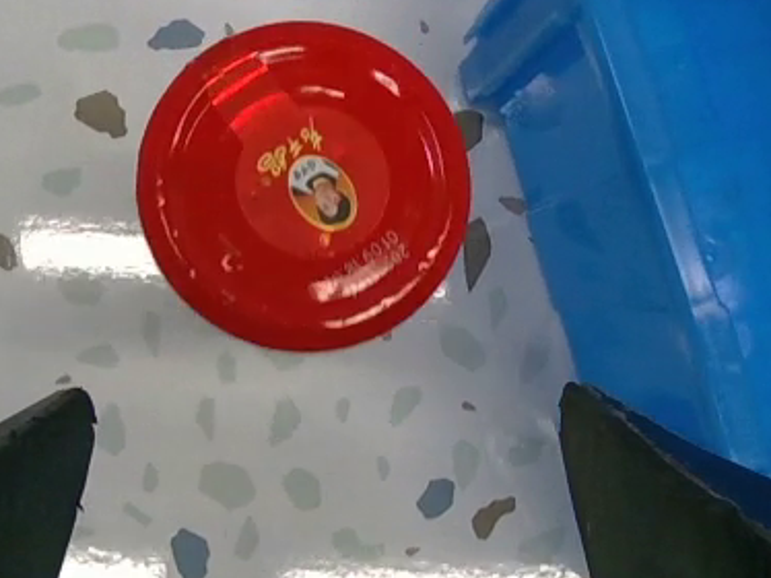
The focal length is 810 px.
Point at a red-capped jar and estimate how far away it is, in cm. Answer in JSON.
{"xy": [306, 184], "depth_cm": 15.6}
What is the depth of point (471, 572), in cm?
29.1
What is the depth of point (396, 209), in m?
0.16
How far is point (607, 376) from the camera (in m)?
0.27
